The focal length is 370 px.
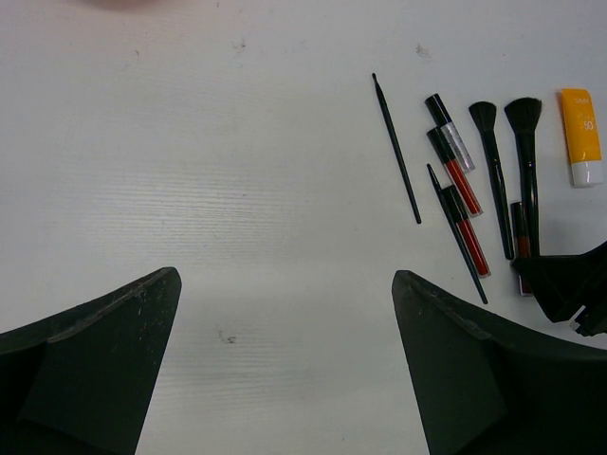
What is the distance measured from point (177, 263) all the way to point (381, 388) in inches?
8.90

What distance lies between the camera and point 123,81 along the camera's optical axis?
12.69 inches

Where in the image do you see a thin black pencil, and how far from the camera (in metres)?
[396,147], 0.377 metres

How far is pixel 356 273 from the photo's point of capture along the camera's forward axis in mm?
359

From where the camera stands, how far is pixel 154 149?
324 mm

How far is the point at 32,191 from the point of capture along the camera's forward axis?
300 millimetres

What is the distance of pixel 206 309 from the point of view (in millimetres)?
325

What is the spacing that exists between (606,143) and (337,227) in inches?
14.37

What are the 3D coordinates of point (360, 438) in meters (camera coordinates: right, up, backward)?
(0.058, -0.195, -0.349)

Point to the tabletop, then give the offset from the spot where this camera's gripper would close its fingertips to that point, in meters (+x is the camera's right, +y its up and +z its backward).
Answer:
(237, 143), offset (-0.052, 0.100, -0.192)

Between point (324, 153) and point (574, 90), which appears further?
point (574, 90)

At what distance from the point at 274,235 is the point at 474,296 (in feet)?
0.729

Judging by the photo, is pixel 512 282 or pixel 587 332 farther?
pixel 512 282

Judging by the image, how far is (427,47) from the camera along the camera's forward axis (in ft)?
1.306

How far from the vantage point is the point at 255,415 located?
32.8cm

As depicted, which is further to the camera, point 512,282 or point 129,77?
point 512,282

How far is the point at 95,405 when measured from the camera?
0.294 ft

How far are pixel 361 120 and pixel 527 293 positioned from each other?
25.8 centimetres

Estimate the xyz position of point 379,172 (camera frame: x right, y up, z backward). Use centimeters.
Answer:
(8.1, 6.2, -37.3)
